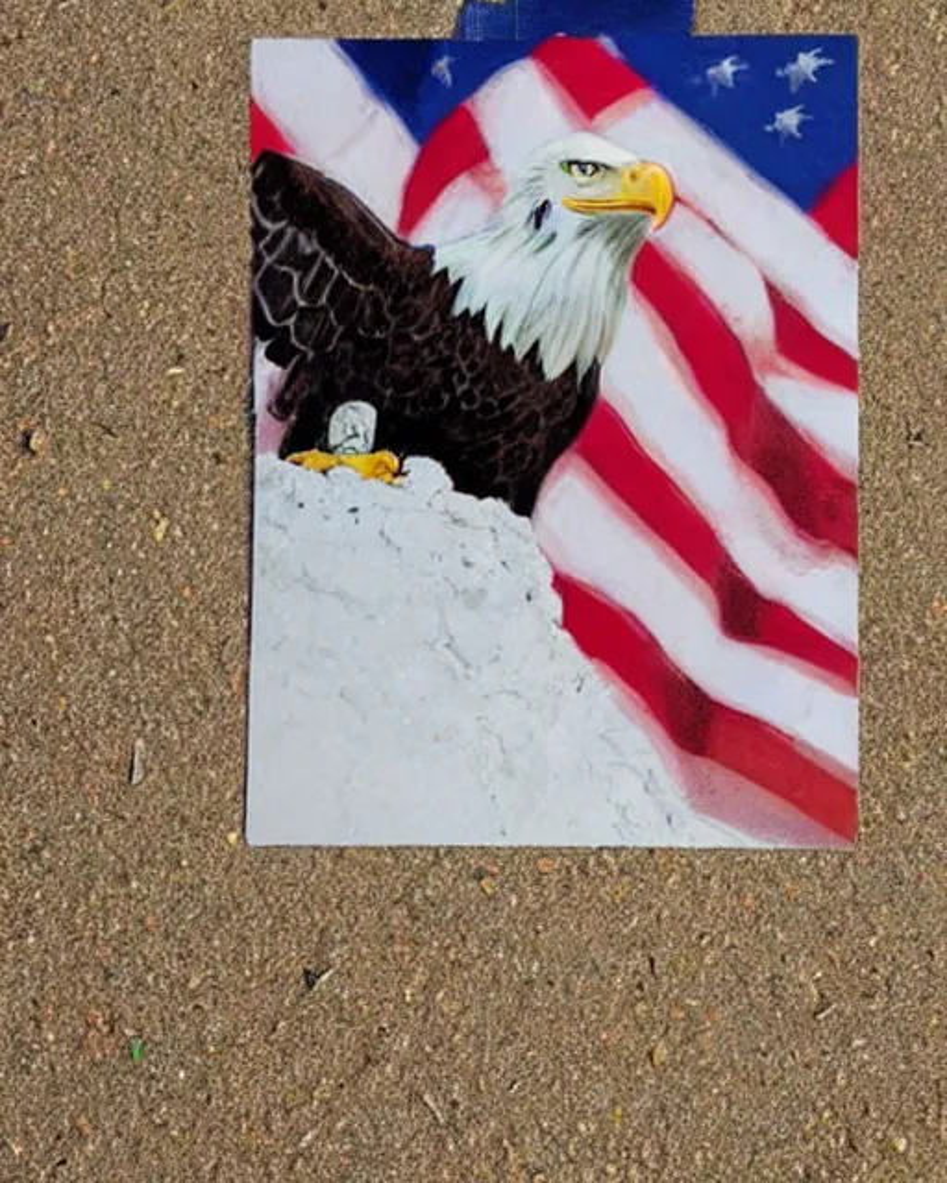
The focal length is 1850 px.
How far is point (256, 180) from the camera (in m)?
0.371
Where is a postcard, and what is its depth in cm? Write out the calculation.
Location: (557, 442)
Endpoints: (552, 841), (557, 37)
Size in the image = √((557 - 552)² + (841 - 37)²) = 804 px
Real size ≈ 16.0 cm
Depth = focal length · real size / size in the image = 1850 · 16.0 / 804 = 36.8 cm
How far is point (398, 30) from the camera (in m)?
0.373
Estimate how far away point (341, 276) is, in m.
0.369
